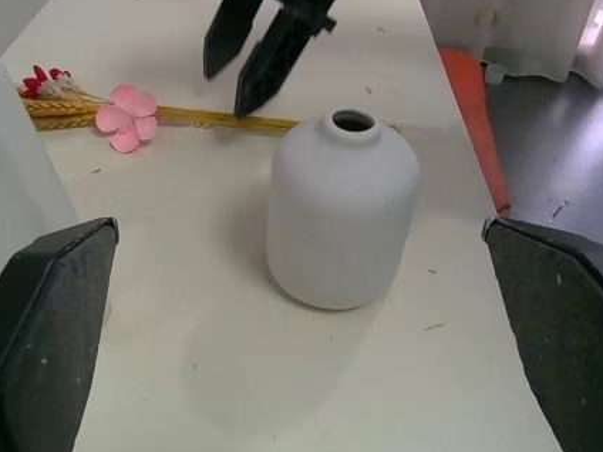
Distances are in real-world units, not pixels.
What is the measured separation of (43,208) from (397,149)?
151 mm

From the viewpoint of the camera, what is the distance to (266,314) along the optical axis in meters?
0.280

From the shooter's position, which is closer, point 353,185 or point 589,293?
point 589,293

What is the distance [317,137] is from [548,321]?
16.2 cm

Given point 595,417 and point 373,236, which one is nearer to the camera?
point 595,417

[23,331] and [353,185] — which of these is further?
[353,185]

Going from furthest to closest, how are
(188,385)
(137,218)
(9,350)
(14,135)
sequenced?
(137,218), (188,385), (14,135), (9,350)

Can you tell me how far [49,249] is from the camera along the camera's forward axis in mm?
77

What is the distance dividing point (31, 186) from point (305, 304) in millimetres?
141

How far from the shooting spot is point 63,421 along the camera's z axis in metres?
0.073

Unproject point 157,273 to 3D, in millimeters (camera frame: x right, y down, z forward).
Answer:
(-77, 25, 296)

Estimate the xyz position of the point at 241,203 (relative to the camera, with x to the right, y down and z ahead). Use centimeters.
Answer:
(-3.7, -1.3, 33.6)

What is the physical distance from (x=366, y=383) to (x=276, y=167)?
0.104 metres

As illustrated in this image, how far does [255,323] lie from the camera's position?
276mm

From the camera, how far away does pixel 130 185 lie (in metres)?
0.343

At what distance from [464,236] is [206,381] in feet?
0.530

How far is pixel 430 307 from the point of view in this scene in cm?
28.7

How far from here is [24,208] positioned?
0.214m

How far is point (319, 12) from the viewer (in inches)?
13.29

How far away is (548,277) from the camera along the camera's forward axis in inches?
3.45

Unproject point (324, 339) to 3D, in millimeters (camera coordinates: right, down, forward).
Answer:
(11, 53, 271)

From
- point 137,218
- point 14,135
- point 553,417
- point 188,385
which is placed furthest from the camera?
point 137,218

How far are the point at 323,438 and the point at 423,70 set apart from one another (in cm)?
31.9
